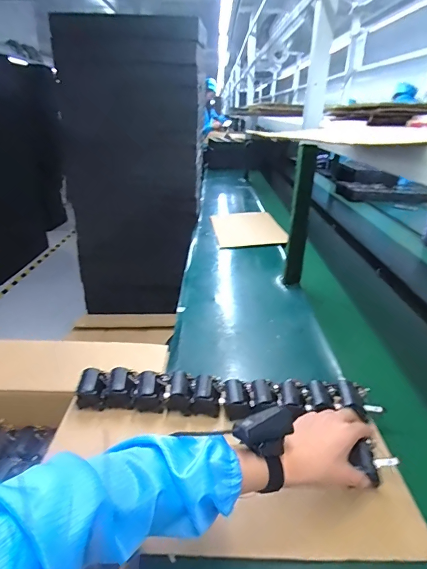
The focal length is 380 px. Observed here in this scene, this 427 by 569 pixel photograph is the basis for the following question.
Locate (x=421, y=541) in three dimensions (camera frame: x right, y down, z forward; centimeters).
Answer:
(25.8, 31.8, 47.4)

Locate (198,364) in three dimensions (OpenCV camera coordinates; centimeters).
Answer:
(-3.2, 17.1, 82.3)

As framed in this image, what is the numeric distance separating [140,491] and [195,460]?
0.220 ft

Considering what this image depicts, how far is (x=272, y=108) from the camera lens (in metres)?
2.189

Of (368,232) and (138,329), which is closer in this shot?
(138,329)

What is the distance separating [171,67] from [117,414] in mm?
1267

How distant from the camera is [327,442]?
47.8 cm

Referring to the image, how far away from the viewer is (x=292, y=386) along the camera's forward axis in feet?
2.253

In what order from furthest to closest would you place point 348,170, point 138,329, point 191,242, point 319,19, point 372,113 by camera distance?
point 348,170, point 138,329, point 191,242, point 372,113, point 319,19

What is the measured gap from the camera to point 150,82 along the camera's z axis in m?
1.424

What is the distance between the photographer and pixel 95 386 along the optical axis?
26.28 inches

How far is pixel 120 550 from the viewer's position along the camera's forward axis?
1.203ft

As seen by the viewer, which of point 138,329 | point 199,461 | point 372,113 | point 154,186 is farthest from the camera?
point 138,329

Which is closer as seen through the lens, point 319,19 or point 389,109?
point 319,19

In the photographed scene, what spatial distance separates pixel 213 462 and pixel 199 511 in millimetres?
49

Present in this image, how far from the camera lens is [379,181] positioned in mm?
2460

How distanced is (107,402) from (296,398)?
0.323 m

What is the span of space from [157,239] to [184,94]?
72.4 cm

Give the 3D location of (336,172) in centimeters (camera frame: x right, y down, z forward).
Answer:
(84.0, -76.7, 262.9)

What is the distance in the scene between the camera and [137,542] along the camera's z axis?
0.376 metres

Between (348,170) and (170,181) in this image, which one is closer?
(170,181)

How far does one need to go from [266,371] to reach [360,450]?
0.301 meters

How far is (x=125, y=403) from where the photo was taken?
0.663 m
